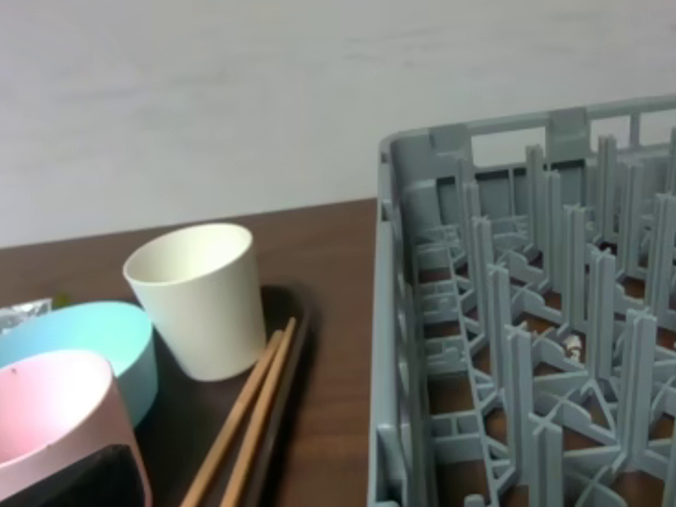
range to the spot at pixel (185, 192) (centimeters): 64
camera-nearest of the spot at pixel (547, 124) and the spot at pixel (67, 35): spot at pixel (547, 124)
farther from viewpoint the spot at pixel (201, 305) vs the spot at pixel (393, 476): spot at pixel (201, 305)
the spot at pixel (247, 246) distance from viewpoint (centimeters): 37
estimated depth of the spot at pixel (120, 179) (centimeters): 64
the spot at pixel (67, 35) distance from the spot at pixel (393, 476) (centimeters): 54
